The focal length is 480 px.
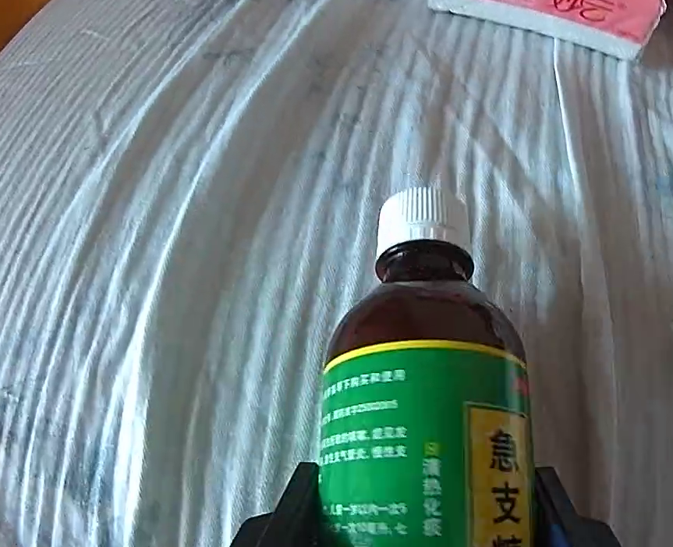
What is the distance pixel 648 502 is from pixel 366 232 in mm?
132

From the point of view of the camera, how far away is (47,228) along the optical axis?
18.0 cm

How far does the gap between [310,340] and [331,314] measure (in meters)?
0.011

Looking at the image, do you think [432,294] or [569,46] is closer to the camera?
[432,294]

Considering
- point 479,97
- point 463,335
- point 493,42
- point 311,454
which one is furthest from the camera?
point 493,42

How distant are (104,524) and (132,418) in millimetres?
37

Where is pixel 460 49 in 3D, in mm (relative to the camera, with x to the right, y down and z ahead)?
(56, -113, 213)

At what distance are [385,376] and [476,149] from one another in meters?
0.121

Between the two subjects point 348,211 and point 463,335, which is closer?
point 463,335

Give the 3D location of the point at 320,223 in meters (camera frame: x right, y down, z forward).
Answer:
(-0.006, -0.018, 0.168)

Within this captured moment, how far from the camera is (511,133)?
18.5 centimetres

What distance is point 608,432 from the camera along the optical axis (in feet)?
0.418

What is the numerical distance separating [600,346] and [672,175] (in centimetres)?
10.0

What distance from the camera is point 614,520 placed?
11.4 centimetres

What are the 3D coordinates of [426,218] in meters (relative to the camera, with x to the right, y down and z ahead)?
(0.023, -0.015, 0.123)

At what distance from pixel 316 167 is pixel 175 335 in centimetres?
8.0

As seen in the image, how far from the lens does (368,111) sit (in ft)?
0.634

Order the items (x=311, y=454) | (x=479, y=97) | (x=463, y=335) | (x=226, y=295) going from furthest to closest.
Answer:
(x=479, y=97) → (x=226, y=295) → (x=311, y=454) → (x=463, y=335)

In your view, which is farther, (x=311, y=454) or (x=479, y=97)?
(x=479, y=97)

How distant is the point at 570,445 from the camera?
12.7 cm

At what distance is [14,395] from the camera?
14.8 cm

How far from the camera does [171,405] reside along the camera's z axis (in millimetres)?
142

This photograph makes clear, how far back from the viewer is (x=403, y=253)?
0.124 meters
